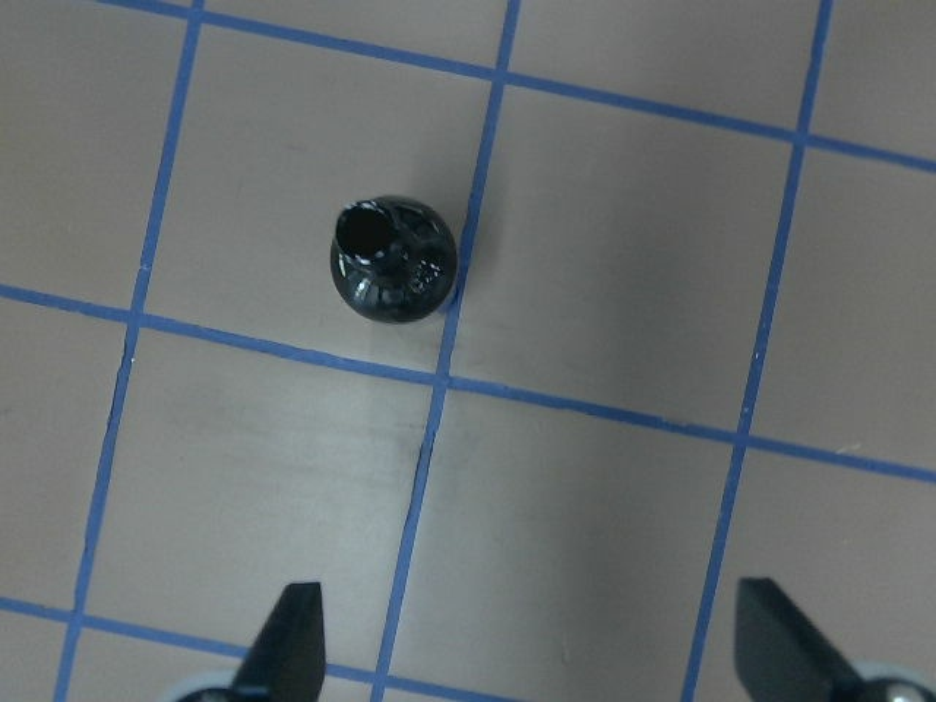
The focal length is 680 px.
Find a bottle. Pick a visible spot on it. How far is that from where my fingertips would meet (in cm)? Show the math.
Where the fingertips would meet: at (524, 596), depth ~ 16.0 cm
Bottle: at (407, 278), depth ~ 36.5 cm
Ahead = object depth - fingertip depth = 36.5 - 16.0 = 20.5 cm
Right of the fingertips ~ -4.8 cm
Down from the fingertips ~ -9.7 cm
Straight-line distance = sqrt(ahead**2 + right**2 + down**2) = sqrt(20.5**2 + (-4.8)**2 + (-9.7)**2) = 23.2 cm
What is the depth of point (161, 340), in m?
0.522
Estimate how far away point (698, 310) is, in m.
0.530
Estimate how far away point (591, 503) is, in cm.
53.0
